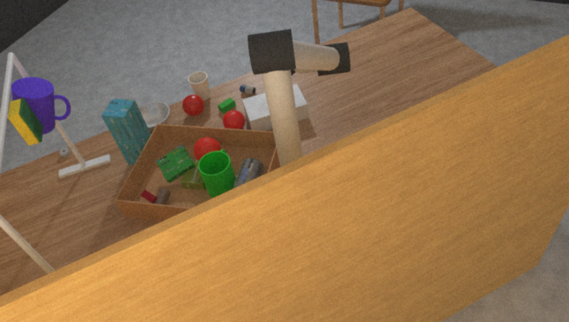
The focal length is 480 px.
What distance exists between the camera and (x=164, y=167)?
138.0 cm

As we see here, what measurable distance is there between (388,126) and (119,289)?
53.7cm

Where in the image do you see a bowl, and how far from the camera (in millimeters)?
[155,113], 1613 millimeters

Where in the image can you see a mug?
(39, 100)

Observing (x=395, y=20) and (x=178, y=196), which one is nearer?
(x=178, y=196)

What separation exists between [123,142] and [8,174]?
1.428ft

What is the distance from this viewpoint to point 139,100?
2.844 metres

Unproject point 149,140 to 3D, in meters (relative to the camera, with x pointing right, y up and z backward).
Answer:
(-0.406, 0.062, -1.438)

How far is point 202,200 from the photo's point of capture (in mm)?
1344

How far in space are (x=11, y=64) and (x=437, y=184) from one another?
1.042m

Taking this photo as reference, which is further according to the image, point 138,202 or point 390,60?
point 390,60

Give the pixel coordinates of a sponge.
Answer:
(25,121)

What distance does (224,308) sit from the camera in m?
0.985

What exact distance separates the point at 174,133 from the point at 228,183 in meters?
0.306

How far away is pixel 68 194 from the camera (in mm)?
1431

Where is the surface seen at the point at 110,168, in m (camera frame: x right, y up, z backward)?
(-0.542, -0.022, -1.483)

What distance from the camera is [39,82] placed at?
1.152m

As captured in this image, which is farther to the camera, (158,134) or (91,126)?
(91,126)

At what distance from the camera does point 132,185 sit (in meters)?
1.364

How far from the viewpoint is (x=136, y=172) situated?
4.523 ft

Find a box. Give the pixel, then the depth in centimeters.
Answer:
(127,127), 134.7 centimeters
